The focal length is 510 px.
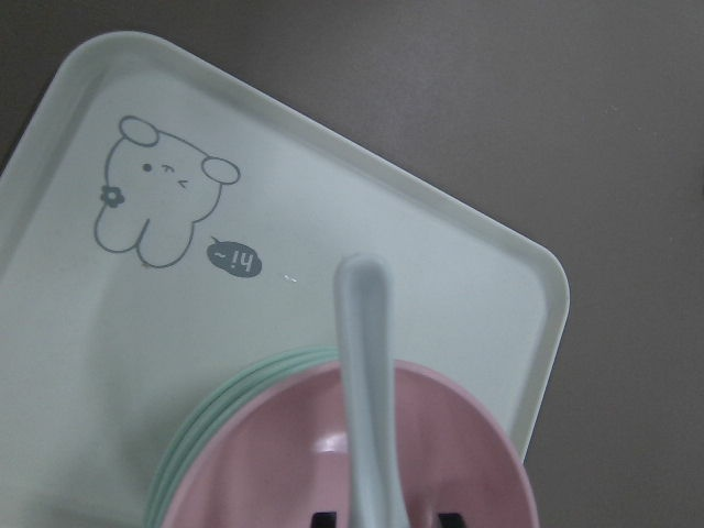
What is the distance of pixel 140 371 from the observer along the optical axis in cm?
23.6

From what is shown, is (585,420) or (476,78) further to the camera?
(585,420)

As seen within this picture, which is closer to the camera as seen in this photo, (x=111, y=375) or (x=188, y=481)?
(x=188, y=481)

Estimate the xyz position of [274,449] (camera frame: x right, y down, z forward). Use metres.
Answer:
(-0.030, 0.071, 0.199)

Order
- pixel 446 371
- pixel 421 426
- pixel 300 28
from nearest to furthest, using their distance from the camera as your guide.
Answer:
pixel 421 426 → pixel 300 28 → pixel 446 371

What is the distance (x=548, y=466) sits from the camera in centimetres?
32.4

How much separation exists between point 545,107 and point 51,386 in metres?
0.323

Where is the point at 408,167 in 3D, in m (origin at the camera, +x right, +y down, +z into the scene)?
(0.032, -0.057, 0.296)

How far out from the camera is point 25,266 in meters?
0.221

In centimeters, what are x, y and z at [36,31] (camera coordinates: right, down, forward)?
(-14.0, -10.5, 22.6)

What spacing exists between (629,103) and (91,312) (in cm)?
37.1

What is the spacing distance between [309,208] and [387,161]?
0.168 feet

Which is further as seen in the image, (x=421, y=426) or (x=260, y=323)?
(x=260, y=323)

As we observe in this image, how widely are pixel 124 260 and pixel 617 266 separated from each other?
312mm

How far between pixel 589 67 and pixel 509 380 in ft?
0.724

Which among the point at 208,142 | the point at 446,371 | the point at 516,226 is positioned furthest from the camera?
the point at 516,226

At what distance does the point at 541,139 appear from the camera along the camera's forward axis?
1.095 feet

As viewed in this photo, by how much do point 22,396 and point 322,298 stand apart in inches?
5.57

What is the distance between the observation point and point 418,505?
0.221 m

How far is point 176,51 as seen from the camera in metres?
0.240

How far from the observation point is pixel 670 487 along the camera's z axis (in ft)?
1.199

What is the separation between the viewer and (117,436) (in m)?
0.231

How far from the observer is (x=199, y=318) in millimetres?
247
